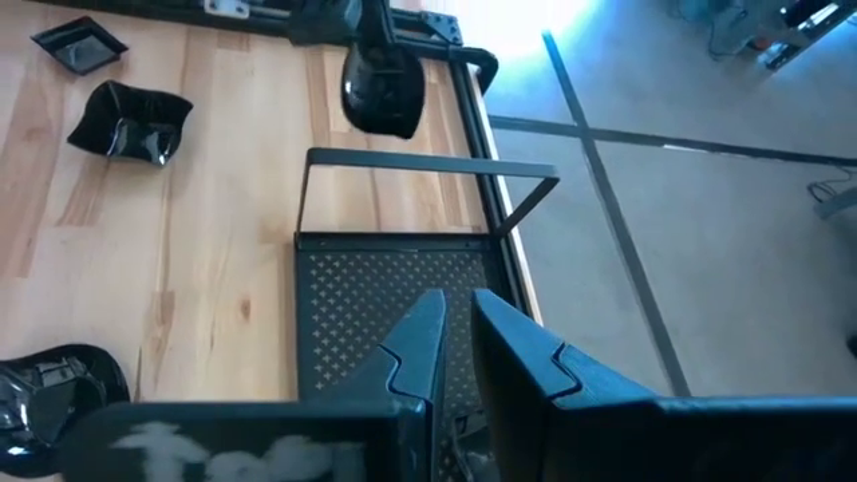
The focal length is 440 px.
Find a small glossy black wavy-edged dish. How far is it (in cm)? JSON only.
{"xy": [131, 122], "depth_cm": 43.3}
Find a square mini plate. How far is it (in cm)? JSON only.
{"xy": [78, 42], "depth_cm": 46.8}
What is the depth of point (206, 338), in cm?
38.7
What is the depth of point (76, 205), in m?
0.402
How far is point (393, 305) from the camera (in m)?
0.455
